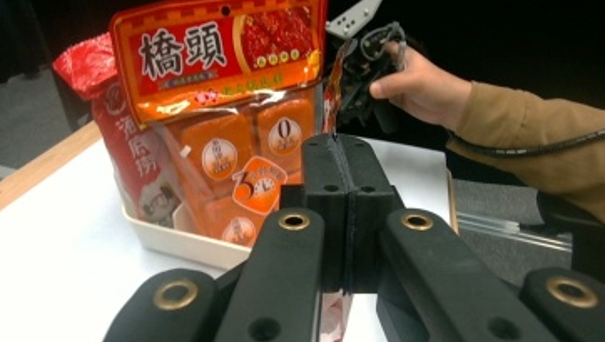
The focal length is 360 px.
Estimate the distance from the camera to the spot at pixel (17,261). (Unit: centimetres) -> About 36.2 cm.
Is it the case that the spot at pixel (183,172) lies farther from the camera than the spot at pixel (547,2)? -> no
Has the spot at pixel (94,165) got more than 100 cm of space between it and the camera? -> no
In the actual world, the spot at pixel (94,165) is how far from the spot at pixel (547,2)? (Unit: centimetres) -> roughly 102.3 cm
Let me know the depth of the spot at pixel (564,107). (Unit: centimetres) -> Close to 43.2 cm.
